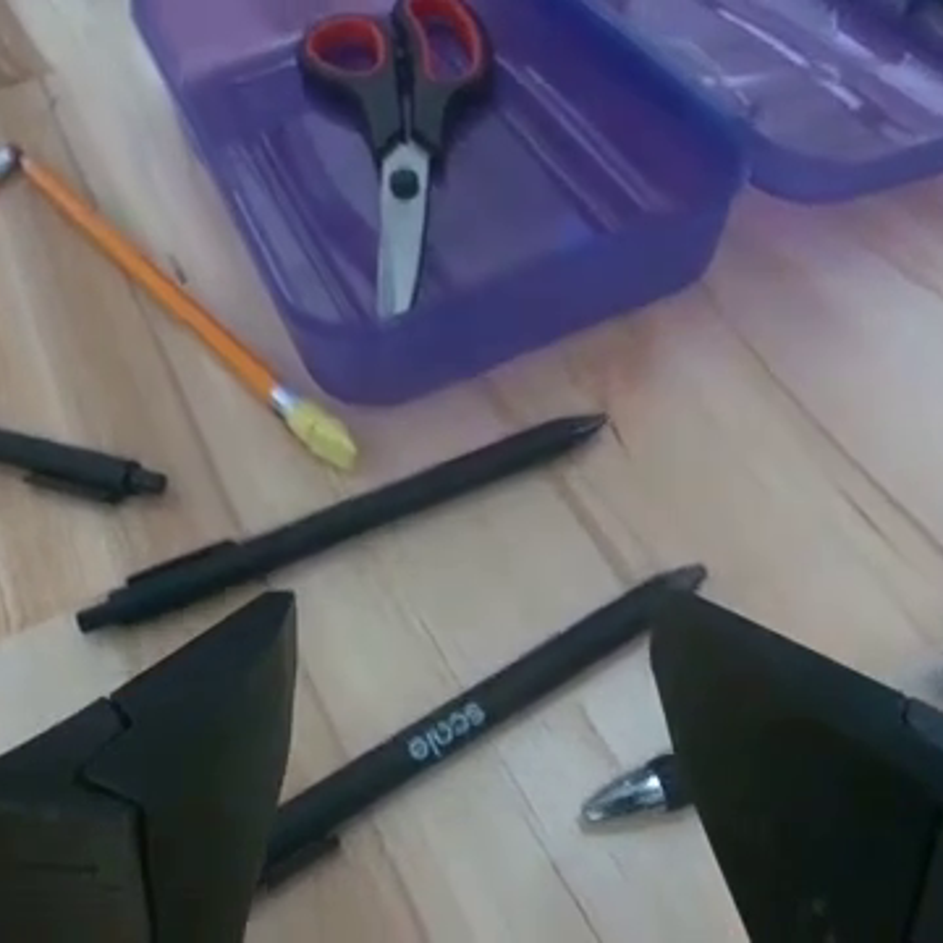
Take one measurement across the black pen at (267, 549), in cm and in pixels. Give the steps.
Actual span ≈ 14.4 cm
Edges: (77, 620), (603, 426)
Span in pixels = √((603 - 77)² + (620 - 426)²) = 561 px
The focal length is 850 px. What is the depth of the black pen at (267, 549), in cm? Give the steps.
Depth = focal length · actual span / span in pixels = 850 · 14.4 / 561 = 21.8 cm
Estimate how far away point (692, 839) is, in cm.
17.5
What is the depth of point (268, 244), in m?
0.284
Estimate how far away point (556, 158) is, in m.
0.294
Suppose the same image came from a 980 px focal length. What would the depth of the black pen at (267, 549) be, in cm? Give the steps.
Depth = focal length · actual span / span in pixels = 980 · 14.4 / 561 = 25.2 cm
